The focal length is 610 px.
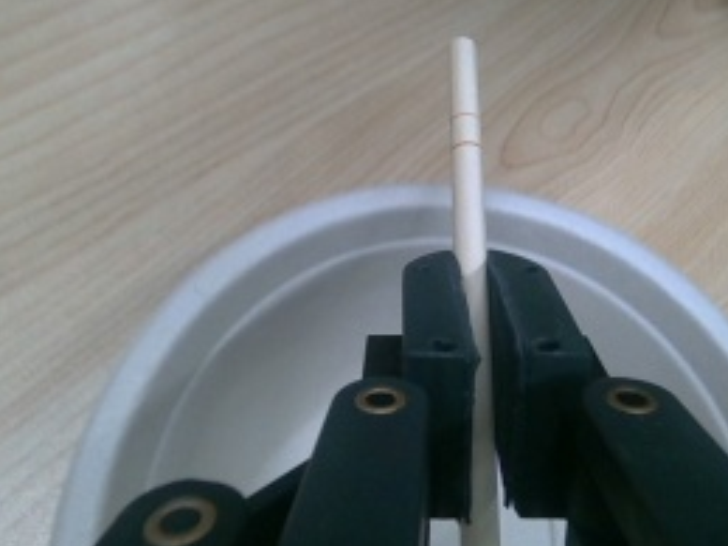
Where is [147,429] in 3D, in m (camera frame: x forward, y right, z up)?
(0.105, -0.036, -0.026)

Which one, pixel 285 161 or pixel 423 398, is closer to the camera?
pixel 423 398

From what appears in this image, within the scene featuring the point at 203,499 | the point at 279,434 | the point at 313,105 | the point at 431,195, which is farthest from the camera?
the point at 313,105

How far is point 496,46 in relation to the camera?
21.3cm

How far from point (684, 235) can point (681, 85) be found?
6.6cm

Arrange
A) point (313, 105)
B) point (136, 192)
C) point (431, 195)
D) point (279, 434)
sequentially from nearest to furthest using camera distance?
point (431, 195) < point (279, 434) < point (136, 192) < point (313, 105)

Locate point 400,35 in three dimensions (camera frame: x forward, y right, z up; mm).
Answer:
(209, 13, 82)

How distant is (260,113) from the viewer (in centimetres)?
18.7

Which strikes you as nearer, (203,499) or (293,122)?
(203,499)

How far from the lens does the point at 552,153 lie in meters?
0.194

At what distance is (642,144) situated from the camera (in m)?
0.200

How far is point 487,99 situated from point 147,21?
11.2 centimetres

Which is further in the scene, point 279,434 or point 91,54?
point 91,54

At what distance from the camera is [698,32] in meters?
0.230

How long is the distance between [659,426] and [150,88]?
172mm

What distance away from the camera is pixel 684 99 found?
0.212 m

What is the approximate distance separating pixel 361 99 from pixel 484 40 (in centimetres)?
5.5

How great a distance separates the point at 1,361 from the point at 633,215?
7.01 inches

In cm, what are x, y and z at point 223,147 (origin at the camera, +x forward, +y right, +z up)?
(18.1, -4.0, 3.6)

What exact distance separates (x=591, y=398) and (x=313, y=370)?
8.7 centimetres

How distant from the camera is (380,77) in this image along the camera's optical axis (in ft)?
0.655

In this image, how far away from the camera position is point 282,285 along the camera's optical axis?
4.85 inches

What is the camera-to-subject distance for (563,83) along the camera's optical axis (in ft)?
0.683
